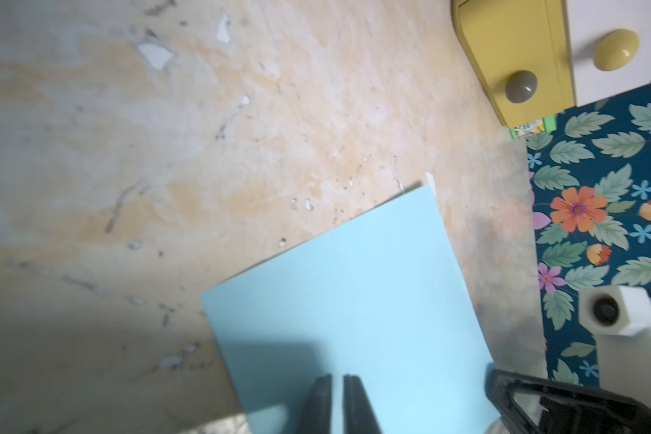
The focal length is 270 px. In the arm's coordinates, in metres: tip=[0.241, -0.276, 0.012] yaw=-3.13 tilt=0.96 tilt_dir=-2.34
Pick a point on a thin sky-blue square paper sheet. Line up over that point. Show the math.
Thin sky-blue square paper sheet: pixel (357, 304)
Where the gripper would land: (330, 384)
Offset right in the image: about 0.013 m
Offset up in the image: about 0.027 m
Image right, in the arm's axes = (cos(yaw), sin(yaw)) = (cos(-3.13), sin(-3.13)) = (-1.000, -0.012)
Image up, in the arm's axes = (-sin(yaw), cos(yaw)) = (0.012, -1.000)
Move = offset right * image right + offset up * image up = 0.013 * (-1.000, -0.012) + 0.027 * (0.012, -1.000) = (-0.013, -0.027) m
New position = tip + move = (0.241, -0.276) + (-0.013, -0.027) = (0.228, -0.303) m
Length of the move = sqrt((-0.013)^2 + (-0.027)^2) = 0.030 m
Lined up before the move (within 0.02 m)? 0.030 >= 0.02, so no
